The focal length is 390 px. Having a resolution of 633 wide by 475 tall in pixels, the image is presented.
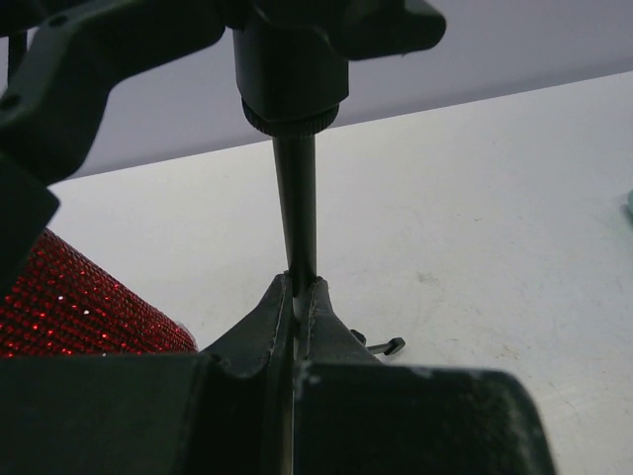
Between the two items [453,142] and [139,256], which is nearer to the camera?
[139,256]

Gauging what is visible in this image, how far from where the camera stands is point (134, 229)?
43.5cm

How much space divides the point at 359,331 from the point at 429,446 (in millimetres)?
331

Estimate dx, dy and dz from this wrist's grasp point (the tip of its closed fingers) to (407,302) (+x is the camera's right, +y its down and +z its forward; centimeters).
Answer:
(9.4, 4.0, 21.9)

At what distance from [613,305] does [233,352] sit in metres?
0.41

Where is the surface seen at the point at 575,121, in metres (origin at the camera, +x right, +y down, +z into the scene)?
(0.361, -0.167, 0.532)

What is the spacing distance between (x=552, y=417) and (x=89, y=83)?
0.36 meters

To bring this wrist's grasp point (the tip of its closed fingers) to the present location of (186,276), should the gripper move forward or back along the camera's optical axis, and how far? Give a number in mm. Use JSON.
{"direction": "forward", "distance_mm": 244}

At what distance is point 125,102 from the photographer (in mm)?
439

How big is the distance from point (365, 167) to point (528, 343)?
0.27 metres

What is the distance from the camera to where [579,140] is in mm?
506

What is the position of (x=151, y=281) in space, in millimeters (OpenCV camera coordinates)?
(-164, 40, 391)

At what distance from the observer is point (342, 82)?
9.1cm

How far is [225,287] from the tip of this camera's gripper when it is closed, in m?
0.25

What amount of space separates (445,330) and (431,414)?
0.34 meters

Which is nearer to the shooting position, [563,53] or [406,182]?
[406,182]

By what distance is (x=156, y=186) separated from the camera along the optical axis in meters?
0.48

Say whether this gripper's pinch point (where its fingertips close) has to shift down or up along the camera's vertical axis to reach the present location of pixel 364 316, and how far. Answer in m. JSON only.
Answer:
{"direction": "down", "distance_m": 0.052}

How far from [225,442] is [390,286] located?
345 millimetres

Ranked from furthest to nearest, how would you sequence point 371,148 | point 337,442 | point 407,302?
point 371,148, point 407,302, point 337,442

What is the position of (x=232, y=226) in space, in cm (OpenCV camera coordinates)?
(-9.1, -1.8, 43.3)

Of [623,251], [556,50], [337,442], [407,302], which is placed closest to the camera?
[337,442]

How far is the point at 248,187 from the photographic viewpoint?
47.0 centimetres

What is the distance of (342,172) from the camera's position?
48.2 centimetres

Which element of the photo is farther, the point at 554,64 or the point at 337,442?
the point at 554,64

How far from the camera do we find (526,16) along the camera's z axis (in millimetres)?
500

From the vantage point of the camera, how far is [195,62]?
42.8 cm
